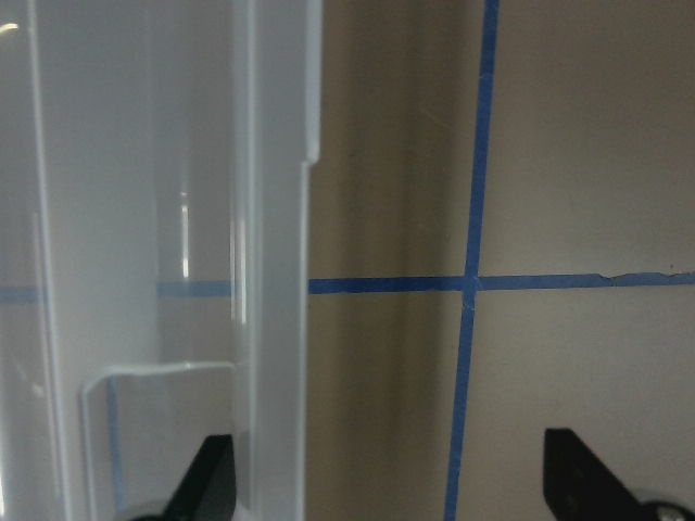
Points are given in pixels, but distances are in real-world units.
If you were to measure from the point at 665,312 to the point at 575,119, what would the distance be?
0.555 ft

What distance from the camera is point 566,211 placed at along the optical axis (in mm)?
352

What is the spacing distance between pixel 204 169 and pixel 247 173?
0.079 ft

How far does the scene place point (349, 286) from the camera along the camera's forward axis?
0.33m

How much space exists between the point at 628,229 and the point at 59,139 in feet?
1.23

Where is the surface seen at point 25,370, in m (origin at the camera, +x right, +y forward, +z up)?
(-0.189, 0.293, -0.064)

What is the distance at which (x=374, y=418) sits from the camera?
1.148ft

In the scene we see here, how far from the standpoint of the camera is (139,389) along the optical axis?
31.0 centimetres

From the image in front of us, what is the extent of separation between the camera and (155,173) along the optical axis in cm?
28.9

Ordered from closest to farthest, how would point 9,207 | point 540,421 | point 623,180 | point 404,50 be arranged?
point 9,207 < point 404,50 < point 623,180 < point 540,421

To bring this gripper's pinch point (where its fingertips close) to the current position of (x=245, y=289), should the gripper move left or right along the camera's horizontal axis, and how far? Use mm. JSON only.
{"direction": "left", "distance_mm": 76}

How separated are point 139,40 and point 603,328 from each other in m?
0.36

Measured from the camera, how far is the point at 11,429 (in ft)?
0.98

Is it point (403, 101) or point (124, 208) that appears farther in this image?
point (403, 101)

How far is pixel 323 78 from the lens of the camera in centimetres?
29.9

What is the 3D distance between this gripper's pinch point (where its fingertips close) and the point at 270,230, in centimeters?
17.8

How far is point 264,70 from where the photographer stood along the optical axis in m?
0.29

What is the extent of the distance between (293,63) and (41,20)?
13.3cm

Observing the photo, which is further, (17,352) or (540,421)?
(540,421)

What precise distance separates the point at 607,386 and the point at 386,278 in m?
0.20

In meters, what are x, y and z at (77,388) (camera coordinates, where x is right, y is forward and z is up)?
(-0.163, 0.302, -0.076)

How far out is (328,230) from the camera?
12.51 inches

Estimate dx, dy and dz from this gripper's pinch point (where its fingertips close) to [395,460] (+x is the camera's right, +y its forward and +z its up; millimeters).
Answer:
(21, 200, -85)

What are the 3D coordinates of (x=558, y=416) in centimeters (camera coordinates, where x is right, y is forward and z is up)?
(15.9, 38.4, -11.9)

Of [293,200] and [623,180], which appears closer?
[293,200]

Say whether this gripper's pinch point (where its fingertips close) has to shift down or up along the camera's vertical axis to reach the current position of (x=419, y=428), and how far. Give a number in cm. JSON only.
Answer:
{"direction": "down", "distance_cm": 6.2}

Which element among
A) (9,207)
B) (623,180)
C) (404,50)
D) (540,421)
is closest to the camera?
(9,207)
